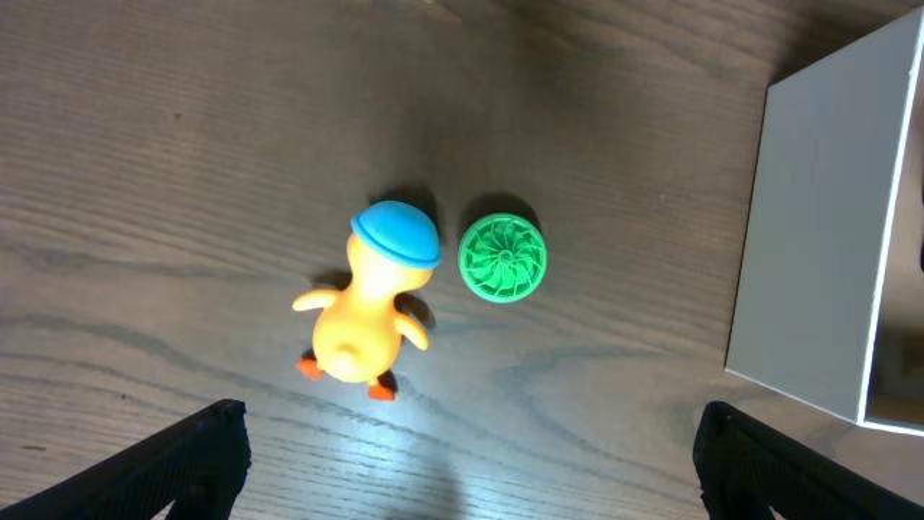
**I need the width of the round green ribbed disc. Measure in cm. Round it. Digits only.**
5

